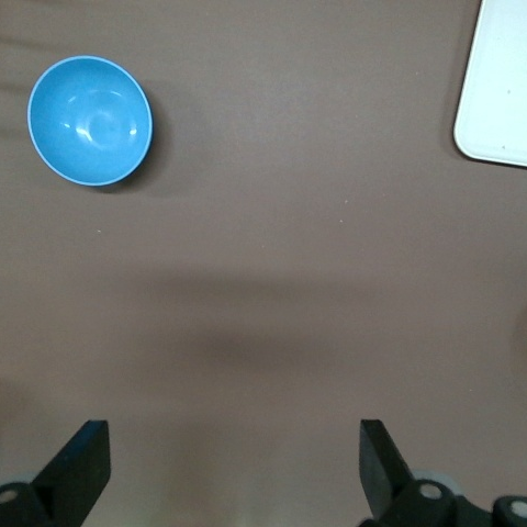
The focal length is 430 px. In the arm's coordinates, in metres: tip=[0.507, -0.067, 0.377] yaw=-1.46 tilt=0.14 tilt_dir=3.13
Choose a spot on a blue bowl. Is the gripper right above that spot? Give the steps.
Blue bowl: pixel (89, 114)
Going straight down, the gripper lands at: (259, 248)
Offset right in the picture ≈ -0.193 m
Offset up in the picture ≈ 0.165 m
Picture right, in the arm's axes = (cos(yaw), sin(yaw)) = (cos(-1.46), sin(-1.46)) = (0.111, -0.994)
Picture up, in the arm's axes = (-sin(yaw), cos(yaw)) = (0.994, 0.111)
Move = offset right × picture right + offset up × picture up = -0.193 × (0.111, -0.994) + 0.165 × (0.994, 0.111) = (0.143, 0.210) m
New position = tip + move = (0.507, -0.067) + (0.143, 0.210) = (0.650, 0.143) m
Distance to move = √(0.143² + 0.210²) = 0.254 m
Lined up (within 0.02 m)? 0.254 ≥ 0.02, so no
